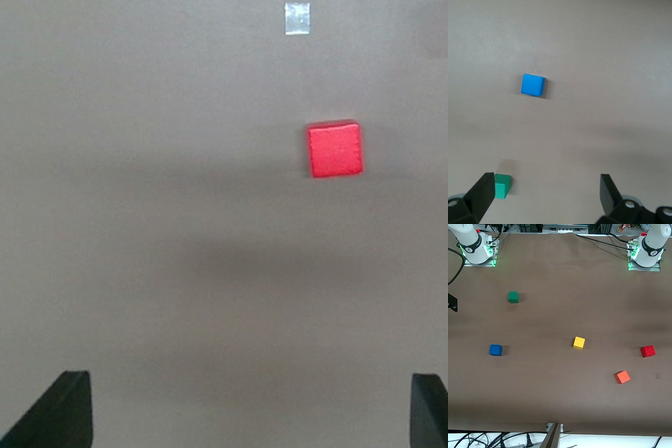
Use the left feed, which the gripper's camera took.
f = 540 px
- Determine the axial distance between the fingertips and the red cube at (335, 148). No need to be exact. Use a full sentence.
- The approach-axis offset between the TCP and the red cube at (335, 148) is 36 cm.
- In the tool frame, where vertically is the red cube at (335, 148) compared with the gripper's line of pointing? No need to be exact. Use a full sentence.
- In the eye-in-hand camera, the up/down gap between the gripper's aim and the red cube at (335, 148) is 6 cm up.
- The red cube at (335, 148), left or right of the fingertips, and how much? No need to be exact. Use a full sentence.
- To be in line with the red cube at (335, 148), the fingertips should slide 6 cm to the right.
